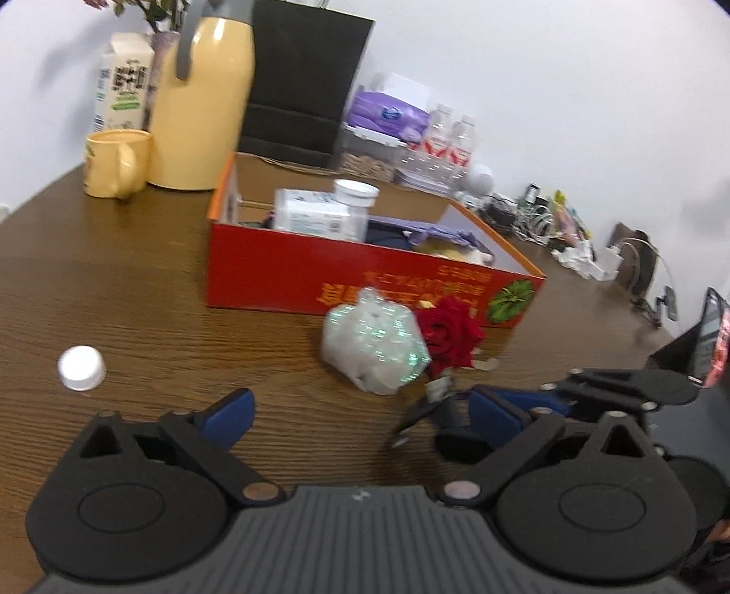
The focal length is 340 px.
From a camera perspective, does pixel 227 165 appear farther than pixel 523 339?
No

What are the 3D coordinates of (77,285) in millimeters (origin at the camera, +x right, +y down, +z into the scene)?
(-234, -11, 207)

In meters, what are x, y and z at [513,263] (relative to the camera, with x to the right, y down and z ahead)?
(0.174, -0.040, 0.376)

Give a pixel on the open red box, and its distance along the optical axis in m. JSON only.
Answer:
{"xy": [319, 275], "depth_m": 0.249}

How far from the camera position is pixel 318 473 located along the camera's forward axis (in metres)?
0.163

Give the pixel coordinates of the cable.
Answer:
(413, 417)

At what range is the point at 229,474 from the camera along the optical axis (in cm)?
6.2

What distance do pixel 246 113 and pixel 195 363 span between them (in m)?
0.475

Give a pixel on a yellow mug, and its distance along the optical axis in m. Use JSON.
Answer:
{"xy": [116, 162], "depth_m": 0.314}

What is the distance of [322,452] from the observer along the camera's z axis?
17.5cm

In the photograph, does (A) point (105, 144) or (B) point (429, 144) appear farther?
(B) point (429, 144)

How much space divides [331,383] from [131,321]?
0.490ft

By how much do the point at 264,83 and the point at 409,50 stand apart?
317 millimetres

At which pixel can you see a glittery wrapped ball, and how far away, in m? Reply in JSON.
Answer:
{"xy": [374, 339], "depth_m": 0.204}

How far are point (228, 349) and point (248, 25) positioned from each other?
43.3cm

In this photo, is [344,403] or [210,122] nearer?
[344,403]

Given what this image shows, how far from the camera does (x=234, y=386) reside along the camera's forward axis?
0.192 metres

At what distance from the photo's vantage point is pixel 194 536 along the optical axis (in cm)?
4.1

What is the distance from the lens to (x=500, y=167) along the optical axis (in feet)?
2.574

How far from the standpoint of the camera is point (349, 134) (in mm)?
548

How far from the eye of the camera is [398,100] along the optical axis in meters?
0.536
